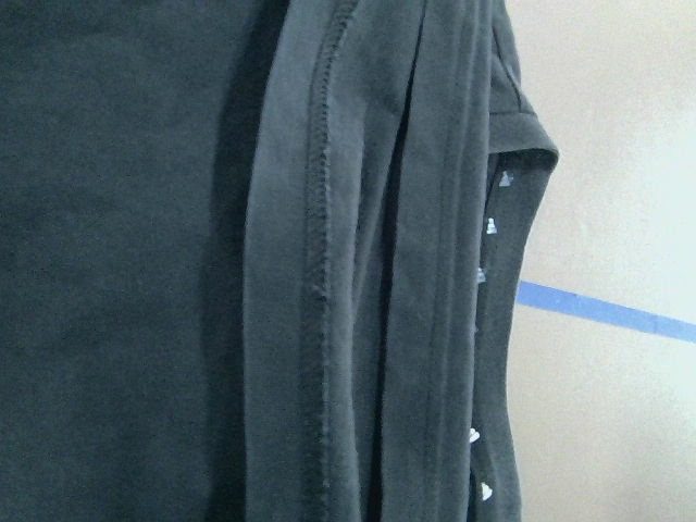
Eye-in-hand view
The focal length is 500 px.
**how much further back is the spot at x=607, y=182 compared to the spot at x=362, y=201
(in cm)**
8.4

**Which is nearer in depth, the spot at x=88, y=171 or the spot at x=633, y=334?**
spot at x=88, y=171

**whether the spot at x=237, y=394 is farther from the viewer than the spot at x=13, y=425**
yes

